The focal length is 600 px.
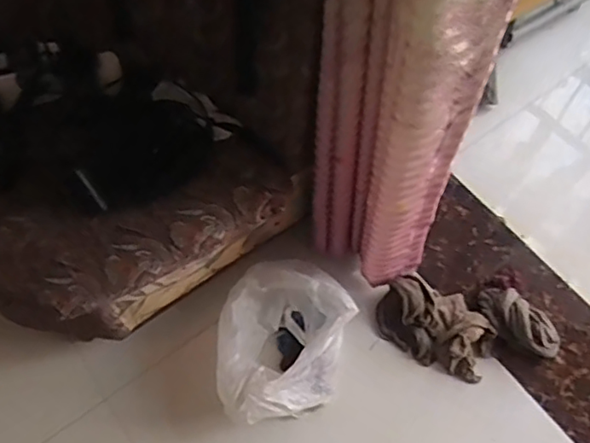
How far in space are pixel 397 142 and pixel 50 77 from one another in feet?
2.14

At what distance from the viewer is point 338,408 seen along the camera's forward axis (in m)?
1.25

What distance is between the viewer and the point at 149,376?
129.2 centimetres

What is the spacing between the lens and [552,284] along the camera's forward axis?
1.41m

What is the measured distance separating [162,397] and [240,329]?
229 millimetres

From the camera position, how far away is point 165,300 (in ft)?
4.15

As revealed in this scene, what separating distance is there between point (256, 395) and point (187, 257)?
0.31 m

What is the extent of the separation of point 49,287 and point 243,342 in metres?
0.42

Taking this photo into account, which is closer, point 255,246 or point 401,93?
point 401,93

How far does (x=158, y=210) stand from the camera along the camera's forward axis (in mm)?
1078

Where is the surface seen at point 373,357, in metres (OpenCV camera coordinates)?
(0.172, 0.296, 1.303)

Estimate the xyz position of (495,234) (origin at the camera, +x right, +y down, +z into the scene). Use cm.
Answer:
(49.6, 3.2, 148.3)

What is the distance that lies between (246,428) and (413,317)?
434 mm

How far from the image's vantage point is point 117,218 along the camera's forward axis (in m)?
1.05

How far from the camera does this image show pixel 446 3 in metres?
0.70

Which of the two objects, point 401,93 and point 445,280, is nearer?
point 401,93

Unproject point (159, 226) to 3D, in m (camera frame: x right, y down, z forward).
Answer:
(-0.241, 0.009, 1.053)

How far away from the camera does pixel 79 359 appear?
1317mm

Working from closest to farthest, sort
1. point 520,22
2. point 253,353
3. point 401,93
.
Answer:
point 401,93 → point 253,353 → point 520,22

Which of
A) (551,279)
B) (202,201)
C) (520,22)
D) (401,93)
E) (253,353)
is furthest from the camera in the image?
(520,22)

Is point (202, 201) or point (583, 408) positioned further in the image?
point (583, 408)

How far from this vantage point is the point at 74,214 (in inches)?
41.68

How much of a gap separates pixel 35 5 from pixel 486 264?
1.12 m
